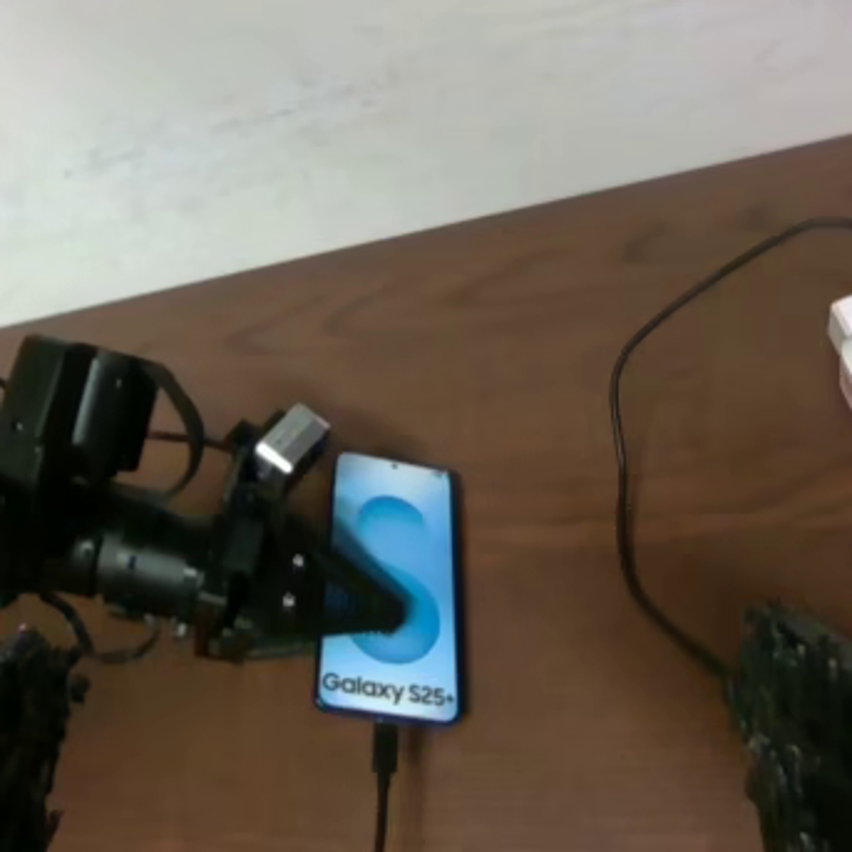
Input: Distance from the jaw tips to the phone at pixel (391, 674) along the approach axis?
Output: Approx. 242mm.
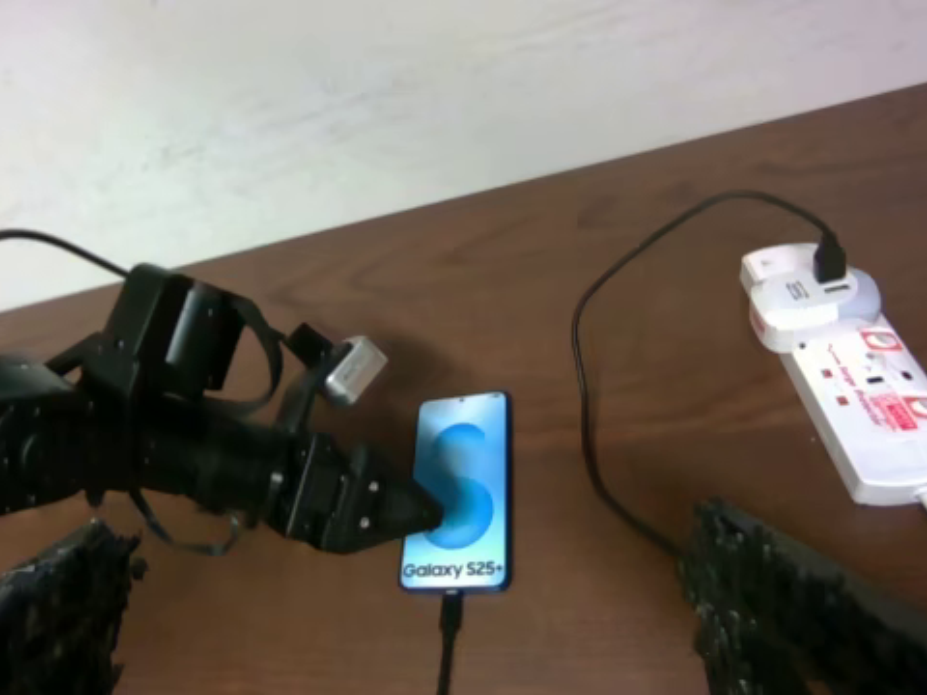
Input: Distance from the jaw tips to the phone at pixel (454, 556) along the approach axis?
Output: Approx. 249mm.
